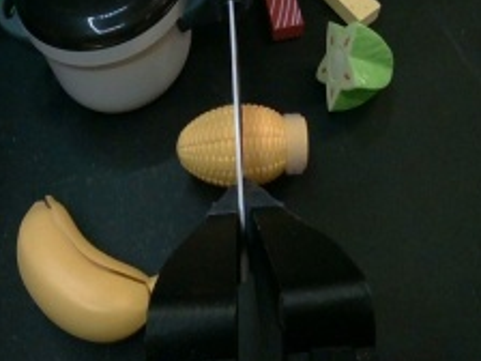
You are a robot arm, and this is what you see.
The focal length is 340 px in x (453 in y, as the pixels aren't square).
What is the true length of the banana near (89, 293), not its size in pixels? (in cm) around 6.8 centimetres
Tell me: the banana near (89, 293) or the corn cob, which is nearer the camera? Pretty sure it's the banana.
